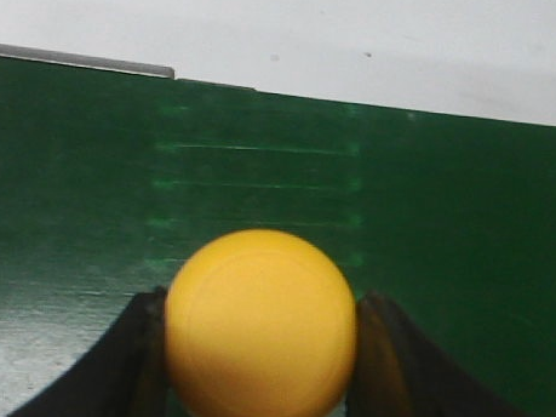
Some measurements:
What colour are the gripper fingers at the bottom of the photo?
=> Black
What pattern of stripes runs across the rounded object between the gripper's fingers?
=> No stripes; it's plain.
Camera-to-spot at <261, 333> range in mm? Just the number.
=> 111
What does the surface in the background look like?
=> It is a smooth, dark green surface with a pale area along its far edge.
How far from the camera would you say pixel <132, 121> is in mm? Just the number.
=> 225
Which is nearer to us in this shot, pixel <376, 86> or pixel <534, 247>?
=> pixel <534, 247>
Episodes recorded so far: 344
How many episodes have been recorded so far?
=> So far, 344 episodes have been recorded.
